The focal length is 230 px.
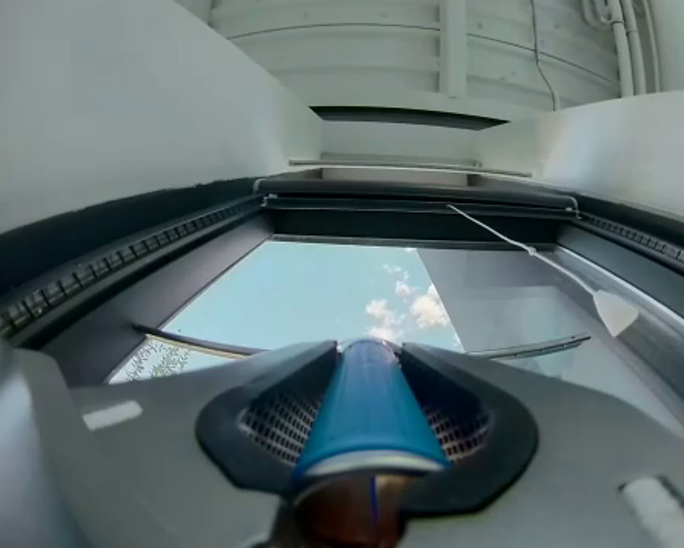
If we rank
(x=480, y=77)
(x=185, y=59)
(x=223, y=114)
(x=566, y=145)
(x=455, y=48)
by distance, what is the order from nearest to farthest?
1. (x=185, y=59)
2. (x=223, y=114)
3. (x=566, y=145)
4. (x=455, y=48)
5. (x=480, y=77)

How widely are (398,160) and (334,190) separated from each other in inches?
29.36

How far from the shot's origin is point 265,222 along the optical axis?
0.425 meters

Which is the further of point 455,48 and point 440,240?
point 455,48

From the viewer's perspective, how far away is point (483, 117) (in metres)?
0.908

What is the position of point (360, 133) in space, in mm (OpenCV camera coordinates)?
(75, -654, 954)

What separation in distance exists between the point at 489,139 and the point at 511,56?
86.4cm

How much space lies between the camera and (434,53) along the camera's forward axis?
3.008 feet

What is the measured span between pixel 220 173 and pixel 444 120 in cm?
115.8

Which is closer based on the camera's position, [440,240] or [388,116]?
[440,240]

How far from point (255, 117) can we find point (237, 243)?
0.912ft

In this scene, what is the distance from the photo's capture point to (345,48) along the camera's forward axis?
0.982 meters

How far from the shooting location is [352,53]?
3.251 feet

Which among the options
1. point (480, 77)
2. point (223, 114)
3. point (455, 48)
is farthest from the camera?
point (480, 77)

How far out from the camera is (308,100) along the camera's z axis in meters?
0.990

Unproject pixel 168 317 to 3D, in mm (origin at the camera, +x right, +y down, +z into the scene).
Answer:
(-183, 51, 223)

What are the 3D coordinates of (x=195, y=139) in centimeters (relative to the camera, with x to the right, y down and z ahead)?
(-21.1, -17.7, 26.7)

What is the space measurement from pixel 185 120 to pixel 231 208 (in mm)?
139

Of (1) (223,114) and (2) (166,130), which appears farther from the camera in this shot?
(1) (223,114)

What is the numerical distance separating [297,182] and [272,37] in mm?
1446

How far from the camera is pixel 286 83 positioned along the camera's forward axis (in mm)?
1122

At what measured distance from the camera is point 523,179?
0.546 m

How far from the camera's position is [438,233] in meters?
0.405
